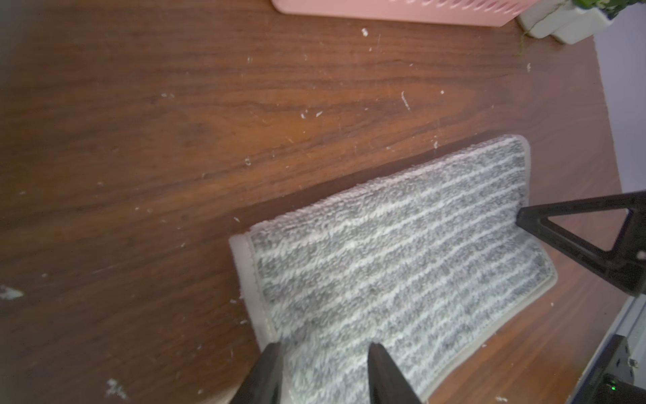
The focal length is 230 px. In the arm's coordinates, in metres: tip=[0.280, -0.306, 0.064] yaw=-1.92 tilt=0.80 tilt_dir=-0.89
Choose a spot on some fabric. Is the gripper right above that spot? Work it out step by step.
Fabric: at (402, 266)
Spot straight below the gripper: (301, 325)
Offset right in the image ≈ 0.065 m
Offset up in the image ≈ 0.027 m
Image right, in the arm's axes = (cos(yaw), sin(yaw)) = (cos(-1.92), sin(-1.92)) = (-0.342, -0.940)
Image up, in the arm's axes = (-sin(yaw), cos(yaw)) = (0.940, -0.342)
Move = offset right · image right + offset up · image up = 0.065 · (-0.342, -0.940) + 0.027 · (0.940, -0.342) = (0.003, -0.070) m
Goal = tip + move = (0.280, -0.306) + (0.003, -0.070) = (0.283, -0.376) m
Length of the move = √(0.003² + (-0.070)²) = 0.070 m
Lined up (within 0.02 m)? 0.070 ≥ 0.02, so no
